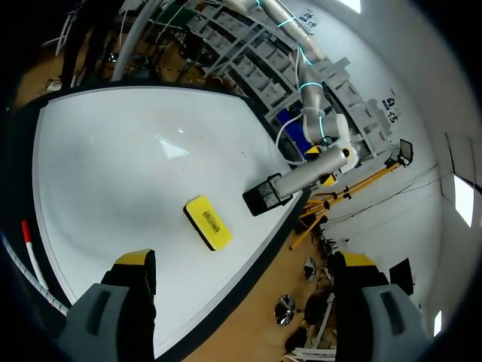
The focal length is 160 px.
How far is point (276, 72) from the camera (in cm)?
171.4
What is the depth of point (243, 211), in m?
0.41
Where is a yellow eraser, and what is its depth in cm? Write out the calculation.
Position in the image: (199, 211)
Edge pixels: (192, 201), (224, 247)
Apparent size = sqrt((224 - 192)**2 + (247 - 201)**2) = 56 px
Actual size ~ 11.0 cm
Depth = focal length * actual size / apparent size = 160 * 11.0 / 56 = 31.4 cm
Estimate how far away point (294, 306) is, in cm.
134.0
